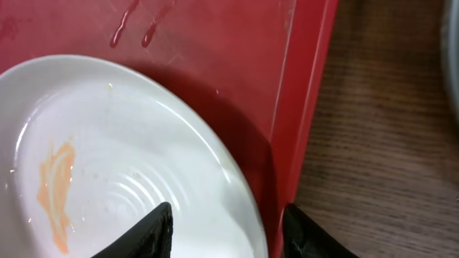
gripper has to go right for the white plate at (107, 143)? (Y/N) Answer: N
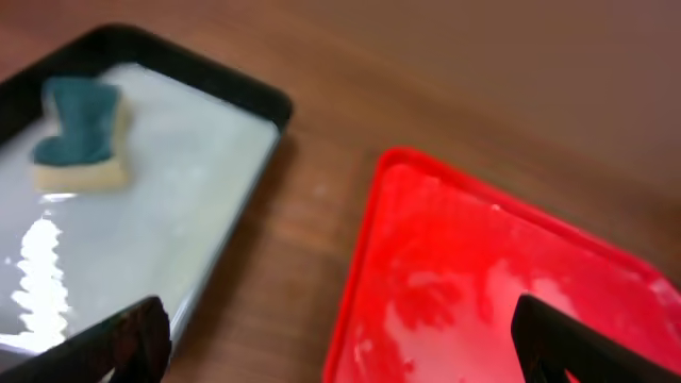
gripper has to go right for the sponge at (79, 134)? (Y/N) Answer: N
